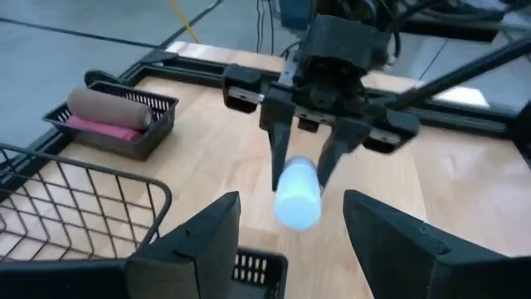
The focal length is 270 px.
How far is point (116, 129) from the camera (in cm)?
37.9
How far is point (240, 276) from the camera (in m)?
0.28
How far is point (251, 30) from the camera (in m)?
2.83
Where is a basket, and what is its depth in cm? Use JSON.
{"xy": [137, 149], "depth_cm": 37.3}
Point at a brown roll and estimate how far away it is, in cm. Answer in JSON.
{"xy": [100, 107], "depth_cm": 37.0}
